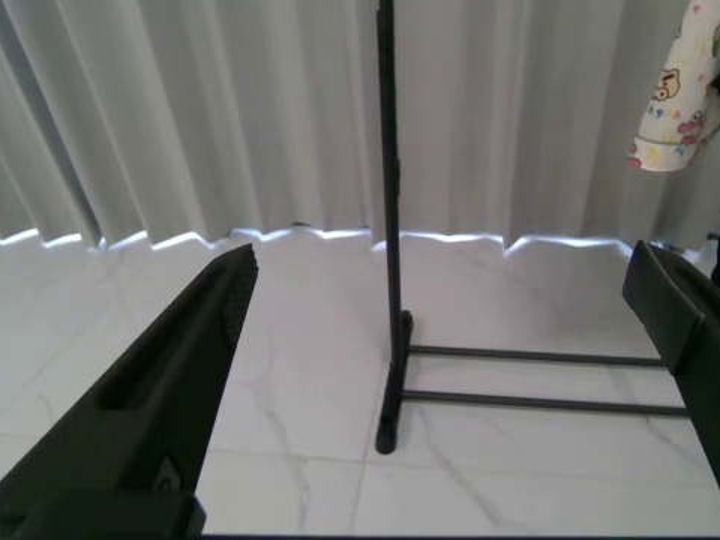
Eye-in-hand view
Figure out whether the surface at [464, 359] or the surface at [387, 137] is nearer the camera. Reply in plain English.
The surface at [387, 137], I think.
Which of the surface at [120, 230] or the surface at [573, 398] is the shorter distance from the camera? Reply in plain English.
The surface at [573, 398] is nearer the lens.
Which is the more faraway one, the surface at [623, 101] or the surface at [248, 500]? Reply in plain English.
The surface at [623, 101] is deeper.
Give me the direct distance from the surface at [573, 398] to the surface at [387, 137]. Reply in plain English.
The distance is about 685 mm.
